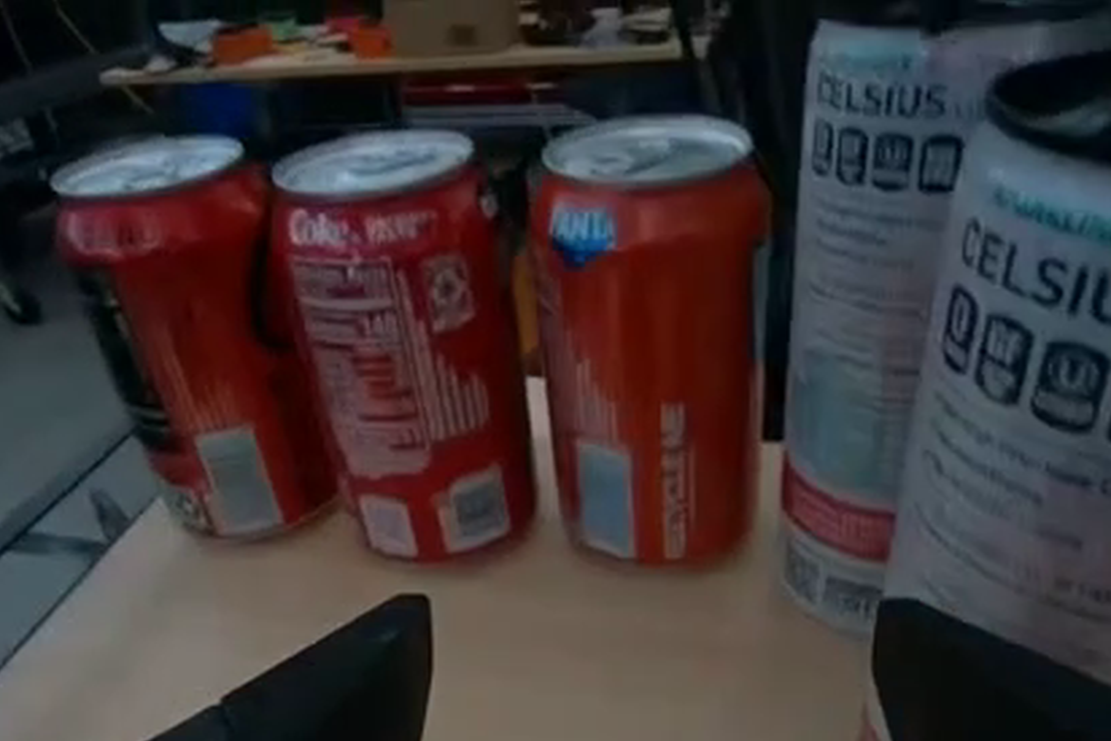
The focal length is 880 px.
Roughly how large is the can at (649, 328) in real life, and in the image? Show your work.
Physical size ≈ 12.6 cm
Opposite edges: (649, 119), (649, 564)
Size in pixels = 564 - 119 = 445 px
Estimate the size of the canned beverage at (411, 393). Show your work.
Physical size ≈ 12.5 cm
Opposite edges: (369, 136), (438, 559)
Size in pixels = √((438 - 369)² + (559 - 136)²) = 429 px
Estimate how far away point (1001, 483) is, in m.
0.120
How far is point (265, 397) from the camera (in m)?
0.272
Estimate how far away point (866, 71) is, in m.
0.169
